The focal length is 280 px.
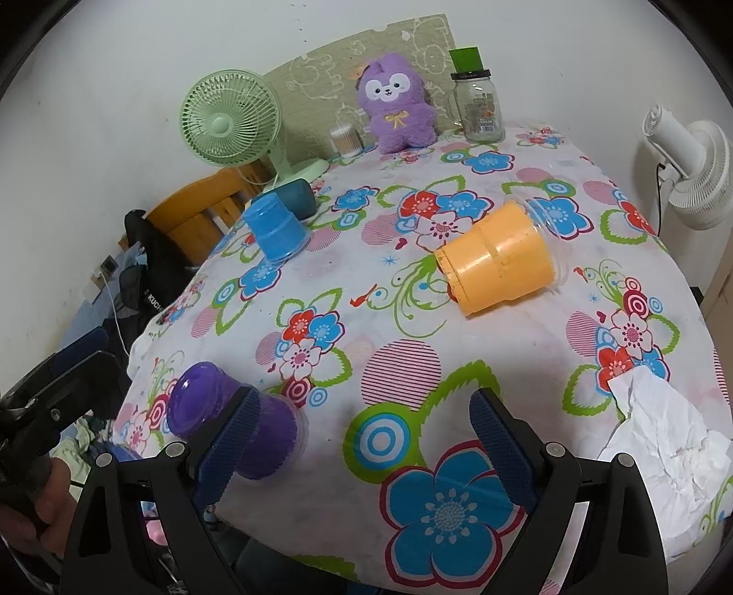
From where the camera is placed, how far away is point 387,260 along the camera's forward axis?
0.934 feet

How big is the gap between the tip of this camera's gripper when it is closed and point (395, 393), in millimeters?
66

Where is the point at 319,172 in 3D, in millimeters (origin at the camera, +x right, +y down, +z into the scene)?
(-101, -313, 569)

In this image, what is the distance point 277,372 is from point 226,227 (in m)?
0.800

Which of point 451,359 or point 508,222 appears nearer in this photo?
point 508,222

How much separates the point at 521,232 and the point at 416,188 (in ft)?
0.826

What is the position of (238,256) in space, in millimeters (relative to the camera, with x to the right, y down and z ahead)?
(-214, -96, 443)

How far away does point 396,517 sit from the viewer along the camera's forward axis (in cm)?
13.3

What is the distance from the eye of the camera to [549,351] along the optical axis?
0.162 metres

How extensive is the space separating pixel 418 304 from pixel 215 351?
0.236 meters

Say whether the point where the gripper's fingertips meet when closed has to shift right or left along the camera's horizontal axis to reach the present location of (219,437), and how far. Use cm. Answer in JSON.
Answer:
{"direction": "left", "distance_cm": 4.8}

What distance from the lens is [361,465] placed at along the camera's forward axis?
16.3 centimetres

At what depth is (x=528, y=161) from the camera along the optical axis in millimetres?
326

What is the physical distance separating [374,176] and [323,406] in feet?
1.301

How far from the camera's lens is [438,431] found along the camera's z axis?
16.0cm

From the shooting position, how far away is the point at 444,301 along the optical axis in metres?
0.224

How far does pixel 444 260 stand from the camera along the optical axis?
0.592ft

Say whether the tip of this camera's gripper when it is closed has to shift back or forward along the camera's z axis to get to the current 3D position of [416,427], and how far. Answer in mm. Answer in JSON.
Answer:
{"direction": "forward", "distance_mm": 39}

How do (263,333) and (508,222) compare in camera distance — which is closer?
(508,222)

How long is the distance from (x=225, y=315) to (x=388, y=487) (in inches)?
11.55

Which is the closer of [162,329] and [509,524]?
[509,524]

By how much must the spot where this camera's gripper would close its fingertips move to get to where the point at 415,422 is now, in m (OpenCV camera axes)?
(0.032, 0.034, 0.041)

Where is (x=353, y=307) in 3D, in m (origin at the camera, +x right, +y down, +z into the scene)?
(-0.009, -0.005, 0.258)

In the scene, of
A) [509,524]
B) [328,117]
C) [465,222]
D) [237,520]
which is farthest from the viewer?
[328,117]

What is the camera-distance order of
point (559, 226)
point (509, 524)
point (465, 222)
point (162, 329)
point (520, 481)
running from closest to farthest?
point (520, 481)
point (509, 524)
point (559, 226)
point (465, 222)
point (162, 329)

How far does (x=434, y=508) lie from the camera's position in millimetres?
129

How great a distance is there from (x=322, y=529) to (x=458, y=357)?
0.150 metres
